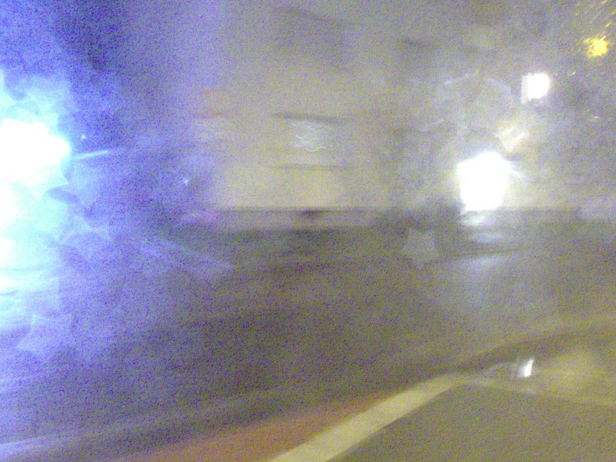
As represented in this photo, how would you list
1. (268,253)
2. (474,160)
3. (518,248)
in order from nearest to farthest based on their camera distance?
(268,253), (518,248), (474,160)

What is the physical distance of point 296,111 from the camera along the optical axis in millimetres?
14106

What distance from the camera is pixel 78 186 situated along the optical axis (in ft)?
66.1

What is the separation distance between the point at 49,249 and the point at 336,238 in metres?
5.68

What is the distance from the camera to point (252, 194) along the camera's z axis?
44.8 feet

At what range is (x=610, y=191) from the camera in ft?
74.0

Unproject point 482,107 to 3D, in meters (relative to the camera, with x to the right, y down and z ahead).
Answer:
(6.83, -4.63, 19.38)

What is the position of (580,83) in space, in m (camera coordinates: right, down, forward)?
(11.72, -6.07, 20.88)

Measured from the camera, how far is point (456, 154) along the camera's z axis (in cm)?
1735

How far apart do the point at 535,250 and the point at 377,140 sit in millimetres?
5727

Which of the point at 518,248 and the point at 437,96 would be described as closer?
the point at 518,248

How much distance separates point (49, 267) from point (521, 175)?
16.4m

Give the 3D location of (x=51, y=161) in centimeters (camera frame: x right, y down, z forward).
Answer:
(-1893, -501, 4023)

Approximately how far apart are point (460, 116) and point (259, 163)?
7.75 metres

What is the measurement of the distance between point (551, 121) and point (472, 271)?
1395 cm

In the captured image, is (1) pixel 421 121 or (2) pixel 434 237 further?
(1) pixel 421 121

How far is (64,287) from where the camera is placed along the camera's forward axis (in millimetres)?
6808

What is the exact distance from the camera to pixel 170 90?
17069mm

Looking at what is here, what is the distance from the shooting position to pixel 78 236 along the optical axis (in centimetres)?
1284

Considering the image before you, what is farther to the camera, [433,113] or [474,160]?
[474,160]

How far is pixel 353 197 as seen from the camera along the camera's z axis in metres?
15.3

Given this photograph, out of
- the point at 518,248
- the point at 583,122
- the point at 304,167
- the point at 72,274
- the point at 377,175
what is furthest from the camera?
the point at 583,122

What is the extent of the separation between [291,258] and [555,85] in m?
16.1
